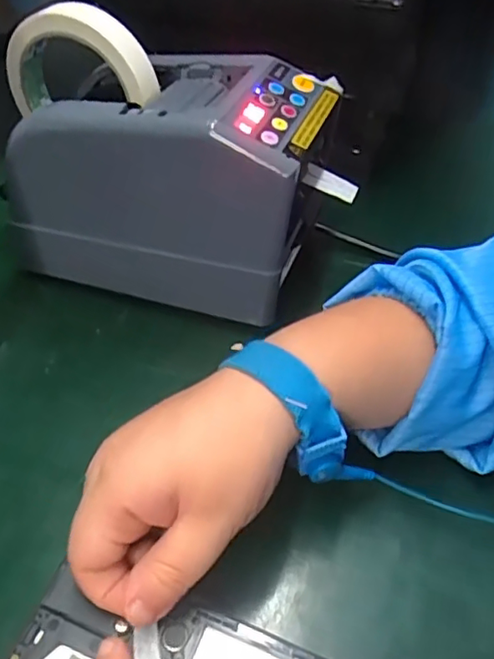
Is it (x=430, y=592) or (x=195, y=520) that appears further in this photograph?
(x=430, y=592)

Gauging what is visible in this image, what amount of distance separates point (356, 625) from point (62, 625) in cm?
12.2

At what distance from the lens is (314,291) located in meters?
0.448

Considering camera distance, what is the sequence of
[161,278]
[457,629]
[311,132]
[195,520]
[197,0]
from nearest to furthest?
[195,520], [457,629], [311,132], [161,278], [197,0]

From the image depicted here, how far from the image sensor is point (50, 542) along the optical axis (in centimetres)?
26.7

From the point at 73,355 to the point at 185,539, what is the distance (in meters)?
0.189

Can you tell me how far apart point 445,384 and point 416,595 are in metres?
0.095

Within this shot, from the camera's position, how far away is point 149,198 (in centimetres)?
32.0

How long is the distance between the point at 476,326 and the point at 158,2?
356mm

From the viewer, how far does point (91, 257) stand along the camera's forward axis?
1.217 feet

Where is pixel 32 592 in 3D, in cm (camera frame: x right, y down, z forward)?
(-9.7, 11.9, 25.1)

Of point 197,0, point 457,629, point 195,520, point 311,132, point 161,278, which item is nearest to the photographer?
point 195,520

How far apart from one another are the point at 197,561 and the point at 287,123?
22.6 centimetres

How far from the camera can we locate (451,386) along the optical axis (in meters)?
0.250

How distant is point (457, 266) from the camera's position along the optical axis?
0.265m

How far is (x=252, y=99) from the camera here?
30.6 cm

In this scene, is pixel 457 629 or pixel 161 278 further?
pixel 161 278

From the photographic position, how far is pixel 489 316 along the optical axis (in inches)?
9.75

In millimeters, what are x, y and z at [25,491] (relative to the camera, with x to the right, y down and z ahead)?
(-115, 84, 288)

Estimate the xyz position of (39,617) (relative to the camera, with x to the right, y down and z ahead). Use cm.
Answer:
(-8.3, 11.5, 22.1)

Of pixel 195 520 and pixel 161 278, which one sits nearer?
pixel 195 520

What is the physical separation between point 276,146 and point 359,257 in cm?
16.5

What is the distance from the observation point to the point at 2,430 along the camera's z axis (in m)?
0.315
